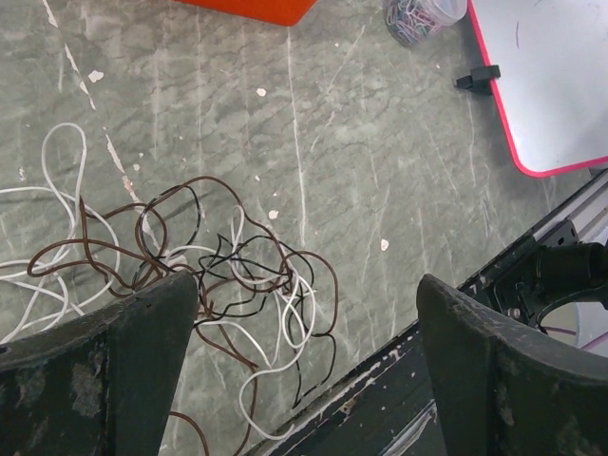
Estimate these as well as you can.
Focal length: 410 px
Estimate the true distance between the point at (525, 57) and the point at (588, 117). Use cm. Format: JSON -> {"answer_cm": 8.9}
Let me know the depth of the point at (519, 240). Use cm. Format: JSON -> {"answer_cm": 46.3}
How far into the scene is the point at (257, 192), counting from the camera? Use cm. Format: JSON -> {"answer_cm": 29.9}
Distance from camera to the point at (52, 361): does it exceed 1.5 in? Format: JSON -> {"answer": true}
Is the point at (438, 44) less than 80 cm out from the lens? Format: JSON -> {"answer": true}
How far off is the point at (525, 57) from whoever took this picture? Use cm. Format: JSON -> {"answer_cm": 41.8}
